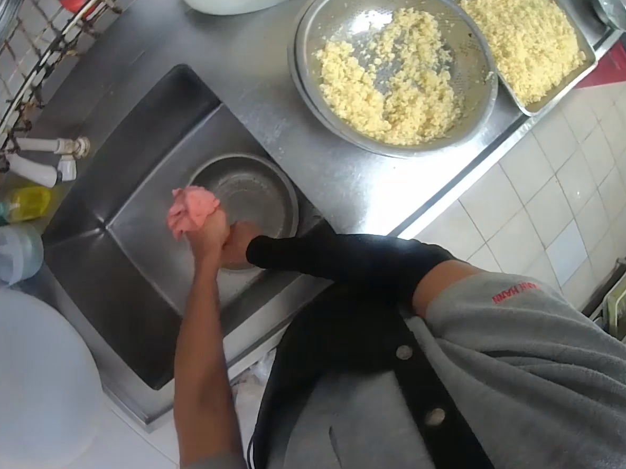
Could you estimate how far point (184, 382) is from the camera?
1.122 feet

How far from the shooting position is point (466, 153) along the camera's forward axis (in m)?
0.612

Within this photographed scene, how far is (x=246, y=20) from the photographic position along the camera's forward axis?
571mm

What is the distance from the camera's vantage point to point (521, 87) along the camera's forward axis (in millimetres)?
551

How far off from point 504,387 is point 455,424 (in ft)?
0.125

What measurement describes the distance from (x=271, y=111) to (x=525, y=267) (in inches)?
63.36

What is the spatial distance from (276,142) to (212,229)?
0.204m

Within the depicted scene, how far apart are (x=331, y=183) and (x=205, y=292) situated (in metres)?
0.305

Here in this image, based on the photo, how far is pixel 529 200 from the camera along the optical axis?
1.488 metres

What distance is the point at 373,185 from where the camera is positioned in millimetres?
621

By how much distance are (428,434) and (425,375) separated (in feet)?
0.186

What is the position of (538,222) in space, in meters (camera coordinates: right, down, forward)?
(1.250, -0.089, 1.485)

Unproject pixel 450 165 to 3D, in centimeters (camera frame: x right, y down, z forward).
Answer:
(28.1, -14.5, 61.3)

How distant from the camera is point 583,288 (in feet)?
5.107

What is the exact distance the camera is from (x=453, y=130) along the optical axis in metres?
0.512

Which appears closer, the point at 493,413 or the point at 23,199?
the point at 493,413

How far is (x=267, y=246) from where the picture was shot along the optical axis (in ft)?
1.842

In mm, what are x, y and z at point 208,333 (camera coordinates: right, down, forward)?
(-144, 135, 414)

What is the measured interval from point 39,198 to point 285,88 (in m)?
0.629
